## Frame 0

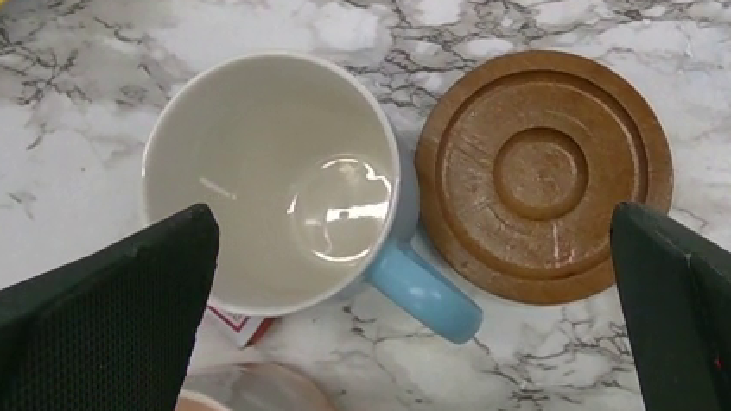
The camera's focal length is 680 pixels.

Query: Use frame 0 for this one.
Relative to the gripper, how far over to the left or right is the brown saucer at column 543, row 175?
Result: 50 mm to the right.
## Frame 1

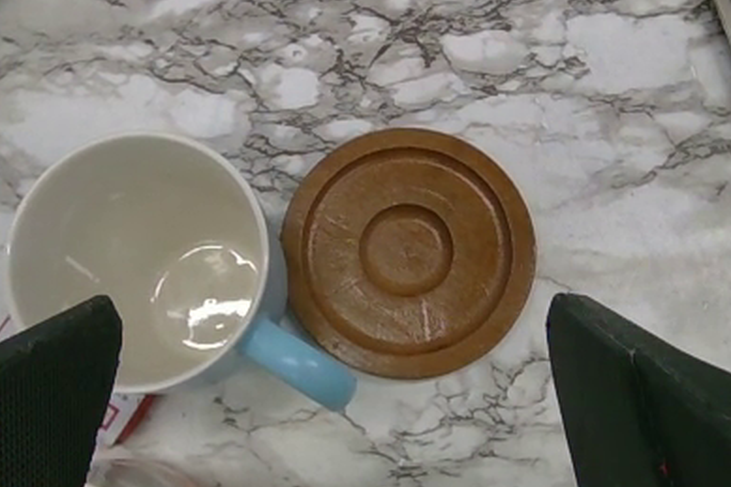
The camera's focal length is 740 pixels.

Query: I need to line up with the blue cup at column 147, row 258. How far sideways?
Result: 84 mm to the left.
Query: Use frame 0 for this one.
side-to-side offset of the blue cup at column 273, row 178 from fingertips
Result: 65 mm to the left.
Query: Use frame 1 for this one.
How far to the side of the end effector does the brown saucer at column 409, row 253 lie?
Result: 25 mm to the right.
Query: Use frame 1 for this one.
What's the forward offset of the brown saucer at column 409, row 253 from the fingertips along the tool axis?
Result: 113 mm.
